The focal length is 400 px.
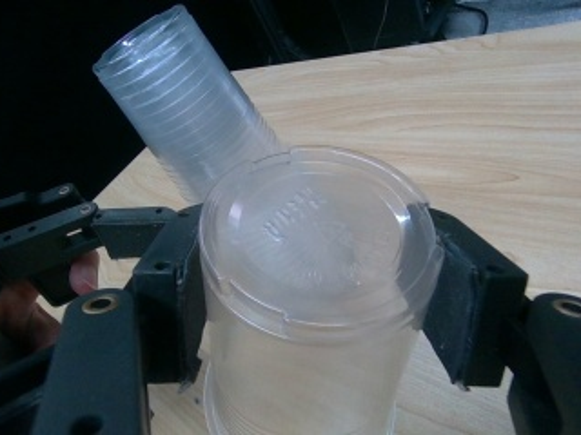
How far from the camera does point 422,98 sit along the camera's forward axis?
369 mm

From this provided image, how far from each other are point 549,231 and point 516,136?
0.291ft

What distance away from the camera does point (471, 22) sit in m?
1.632

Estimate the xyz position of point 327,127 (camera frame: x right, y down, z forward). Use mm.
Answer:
(37, -92, 407)

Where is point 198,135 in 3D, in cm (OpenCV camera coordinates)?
(-4.2, -3.8, 17.7)

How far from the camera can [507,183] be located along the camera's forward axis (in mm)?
262

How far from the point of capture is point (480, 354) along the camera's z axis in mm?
77

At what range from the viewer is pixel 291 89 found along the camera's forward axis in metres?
0.508

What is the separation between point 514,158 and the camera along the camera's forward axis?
274 mm

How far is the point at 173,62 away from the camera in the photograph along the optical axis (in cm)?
16.5

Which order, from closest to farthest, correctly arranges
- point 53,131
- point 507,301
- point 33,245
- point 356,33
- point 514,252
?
point 507,301, point 33,245, point 514,252, point 53,131, point 356,33

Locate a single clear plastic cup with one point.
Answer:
(318, 272)

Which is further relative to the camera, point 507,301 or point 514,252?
point 514,252

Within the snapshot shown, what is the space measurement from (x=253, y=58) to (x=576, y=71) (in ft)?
4.815

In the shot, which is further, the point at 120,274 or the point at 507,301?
the point at 120,274

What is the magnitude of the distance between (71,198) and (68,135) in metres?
1.152

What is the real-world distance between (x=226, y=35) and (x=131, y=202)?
48.14 inches

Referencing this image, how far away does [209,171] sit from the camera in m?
0.186
